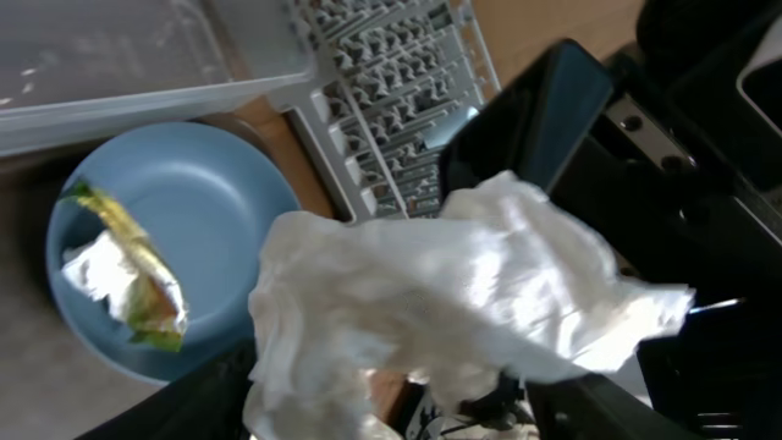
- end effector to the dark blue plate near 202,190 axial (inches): 10.2
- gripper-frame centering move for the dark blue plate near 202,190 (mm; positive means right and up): -172, -59
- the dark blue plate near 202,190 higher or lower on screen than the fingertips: higher
